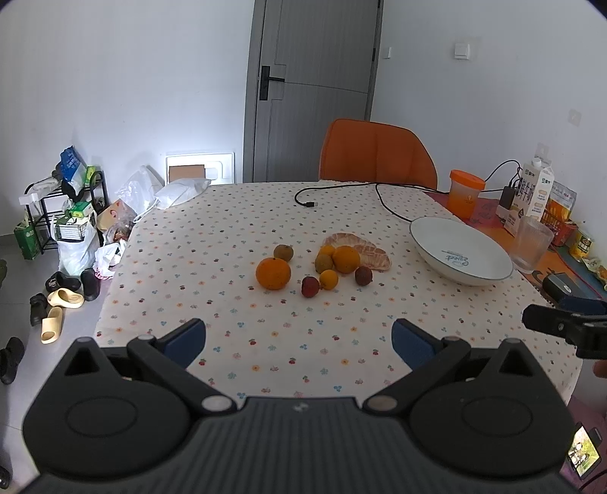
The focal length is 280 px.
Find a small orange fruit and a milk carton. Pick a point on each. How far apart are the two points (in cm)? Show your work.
Small orange fruit: pixel (272, 273), depth ≈ 33.9 cm
Milk carton: pixel (530, 201), depth ≈ 52.6 cm
Offset across the image ≈ 63.0 cm
Depth offset = 52.6 − 33.9 = 18.7 cm
Total distance = √(offset across the image² + depth offset²) = √(63.0² + 18.7²) = 65.7 cm
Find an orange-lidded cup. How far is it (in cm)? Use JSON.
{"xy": [466, 186], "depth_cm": 60.4}
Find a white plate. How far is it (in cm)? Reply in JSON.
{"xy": [469, 258], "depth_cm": 45.5}
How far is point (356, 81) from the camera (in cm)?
167.0
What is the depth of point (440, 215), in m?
0.626
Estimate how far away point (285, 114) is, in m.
1.688
